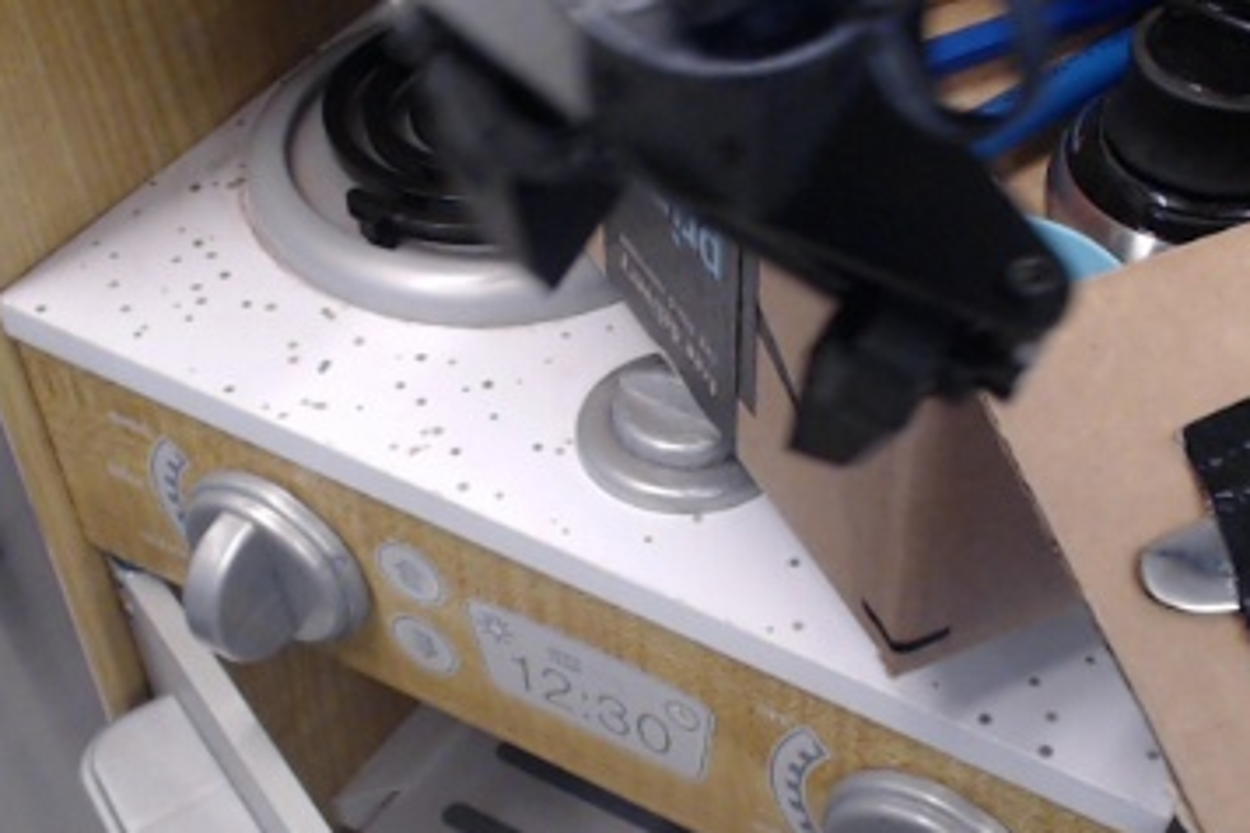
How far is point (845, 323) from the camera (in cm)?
28.0
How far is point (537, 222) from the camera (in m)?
0.316
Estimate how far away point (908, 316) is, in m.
0.277
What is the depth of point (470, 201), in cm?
30.8
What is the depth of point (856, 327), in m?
0.280
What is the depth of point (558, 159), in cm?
30.9
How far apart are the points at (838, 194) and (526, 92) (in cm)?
5.0
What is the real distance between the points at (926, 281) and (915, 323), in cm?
1.4
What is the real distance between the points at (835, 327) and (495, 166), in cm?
5.2
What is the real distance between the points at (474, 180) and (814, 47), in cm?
9.1
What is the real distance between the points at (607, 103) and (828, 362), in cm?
4.6
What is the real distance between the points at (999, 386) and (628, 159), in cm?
5.7
